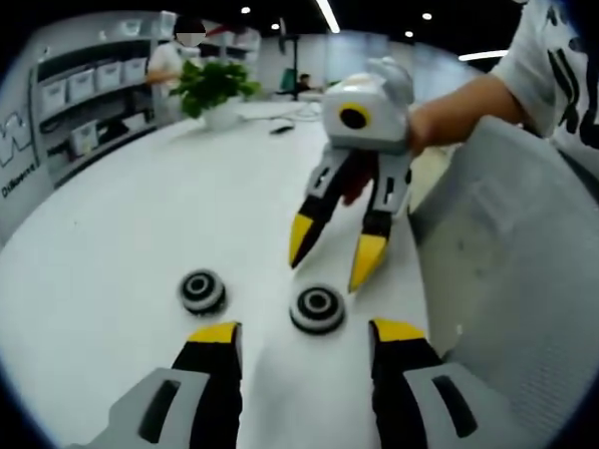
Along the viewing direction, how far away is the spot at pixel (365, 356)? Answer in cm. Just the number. 13.3
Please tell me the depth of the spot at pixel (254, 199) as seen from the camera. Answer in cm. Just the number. 30.6
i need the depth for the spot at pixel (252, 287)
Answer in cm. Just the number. 18.5
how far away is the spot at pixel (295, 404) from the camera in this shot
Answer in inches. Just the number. 4.1
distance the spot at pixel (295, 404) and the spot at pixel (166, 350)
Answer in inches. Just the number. 4.3
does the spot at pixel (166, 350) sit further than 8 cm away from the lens Yes
